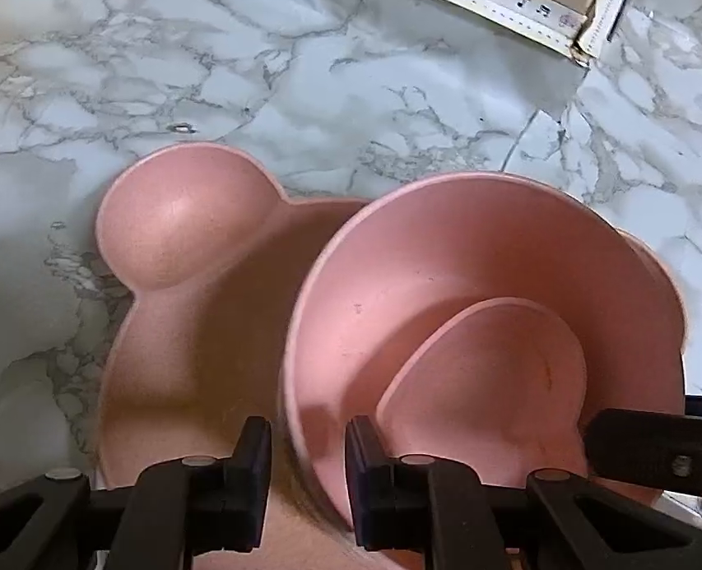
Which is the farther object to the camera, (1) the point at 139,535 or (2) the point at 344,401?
(2) the point at 344,401

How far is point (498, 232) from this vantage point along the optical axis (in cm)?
17.4

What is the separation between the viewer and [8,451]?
0.756 ft

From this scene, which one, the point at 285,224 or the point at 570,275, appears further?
the point at 285,224

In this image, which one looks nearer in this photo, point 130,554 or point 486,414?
point 130,554

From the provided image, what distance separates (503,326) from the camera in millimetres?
183

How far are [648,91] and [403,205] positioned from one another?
380mm

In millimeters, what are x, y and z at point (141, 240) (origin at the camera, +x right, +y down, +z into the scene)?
(-83, -18, 238)

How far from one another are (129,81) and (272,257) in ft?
0.61

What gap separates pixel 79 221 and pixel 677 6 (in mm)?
544

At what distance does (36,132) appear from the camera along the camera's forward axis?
12.52 inches

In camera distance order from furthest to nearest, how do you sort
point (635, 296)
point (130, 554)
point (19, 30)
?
point (19, 30)
point (635, 296)
point (130, 554)

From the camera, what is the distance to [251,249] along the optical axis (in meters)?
0.25

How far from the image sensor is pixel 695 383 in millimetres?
304

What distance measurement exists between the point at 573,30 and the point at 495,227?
0.24 metres

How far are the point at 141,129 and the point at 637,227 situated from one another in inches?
11.86

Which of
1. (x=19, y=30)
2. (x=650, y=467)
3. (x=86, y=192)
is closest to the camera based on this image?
(x=650, y=467)

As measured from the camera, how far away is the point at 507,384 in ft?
0.60

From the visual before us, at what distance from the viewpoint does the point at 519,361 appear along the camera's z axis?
0.18 meters

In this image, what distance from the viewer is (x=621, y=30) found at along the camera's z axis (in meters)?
0.48

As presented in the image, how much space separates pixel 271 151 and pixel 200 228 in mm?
103

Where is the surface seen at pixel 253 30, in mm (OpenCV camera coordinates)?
(-64, -171, 389)

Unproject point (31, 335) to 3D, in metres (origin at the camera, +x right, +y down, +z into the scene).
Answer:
(-0.147, 0.023, 0.258)
